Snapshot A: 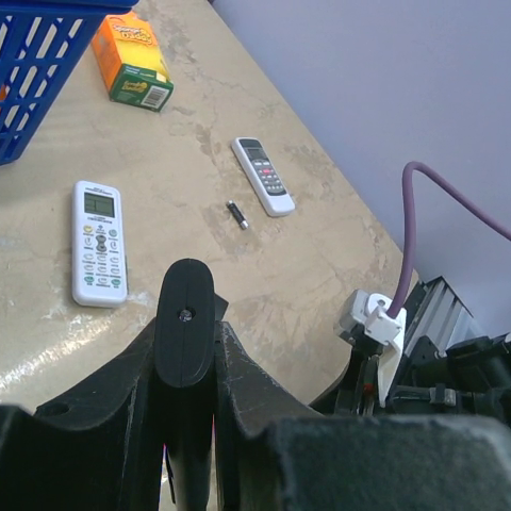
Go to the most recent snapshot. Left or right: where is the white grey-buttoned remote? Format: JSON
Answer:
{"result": "left"}
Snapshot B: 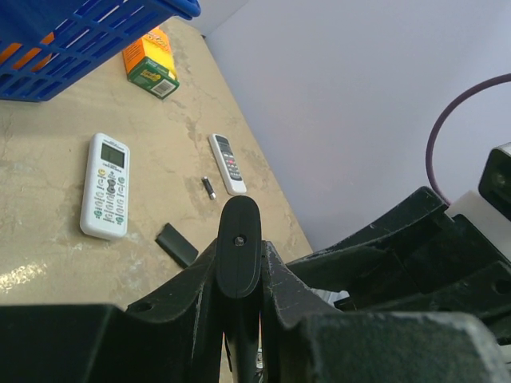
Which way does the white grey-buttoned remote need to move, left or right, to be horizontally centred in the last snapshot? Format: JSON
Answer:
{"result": "right"}
